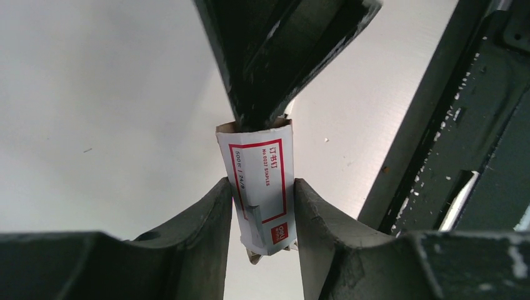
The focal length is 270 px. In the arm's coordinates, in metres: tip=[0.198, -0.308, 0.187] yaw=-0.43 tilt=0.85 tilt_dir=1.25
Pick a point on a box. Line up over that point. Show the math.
Box: at (259, 187)
Spot straight below the gripper: (263, 183)
Gap right in the image ≈ 0.001 m
Gap up in the image ≈ 0.000 m
Image right, in the arm's axes = (cos(yaw), sin(yaw)) = (cos(-0.43), sin(-0.43)) = (0.909, -0.417)
Image up, in the arm's axes = (-sin(yaw), cos(yaw)) = (0.417, 0.909)
Move = gap right * image right + gap up * image up = 0.001 * (0.909, -0.417) + 0.000 * (0.417, 0.909) = (0.001, 0.000) m
New position = tip + move = (0.198, -0.308) + (0.001, 0.000) = (0.199, -0.308) m
Length of the move = sqrt(0.001^2 + 0.000^2) = 0.001 m
Lined up before moving (within 0.02 m)? 0.001 < 0.02, so yes
